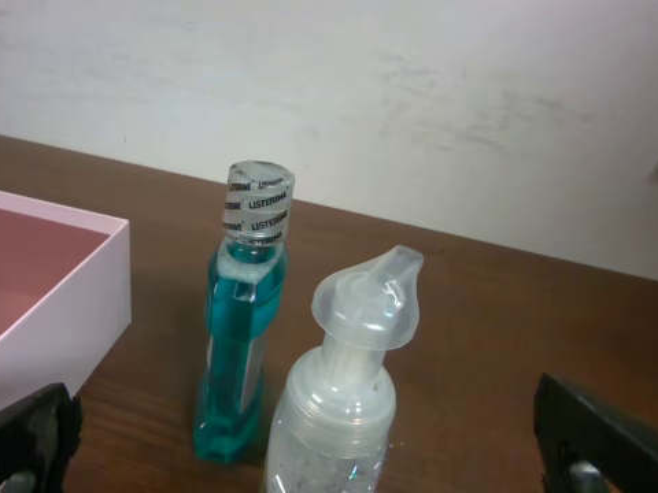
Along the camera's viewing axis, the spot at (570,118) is 54.5 centimetres out.
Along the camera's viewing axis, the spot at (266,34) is 52.8 centimetres out.
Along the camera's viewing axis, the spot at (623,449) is 7.3 centimetres out.
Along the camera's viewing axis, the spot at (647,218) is 59.3 centimetres out.
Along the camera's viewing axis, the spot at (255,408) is 25.9 centimetres out.
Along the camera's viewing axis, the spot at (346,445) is 15.5 centimetres out.
